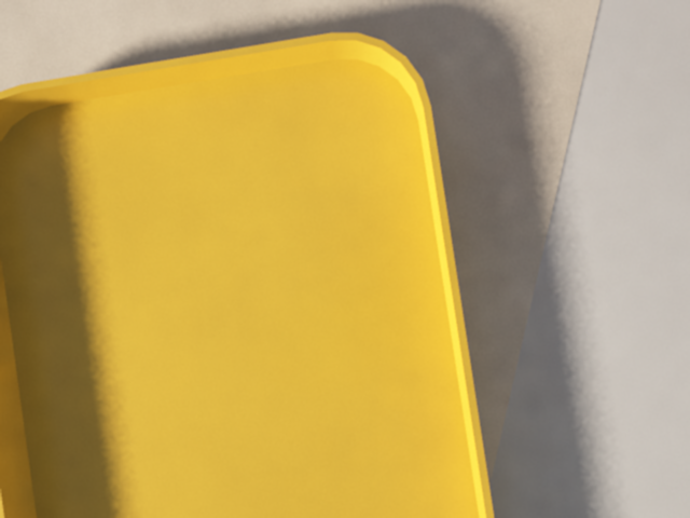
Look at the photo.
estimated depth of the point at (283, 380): 0.231 m
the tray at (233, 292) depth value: 0.232 m
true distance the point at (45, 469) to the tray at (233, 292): 0.105 m
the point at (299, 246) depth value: 0.232 m
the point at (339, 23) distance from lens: 0.235 m
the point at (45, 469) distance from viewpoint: 0.234 m
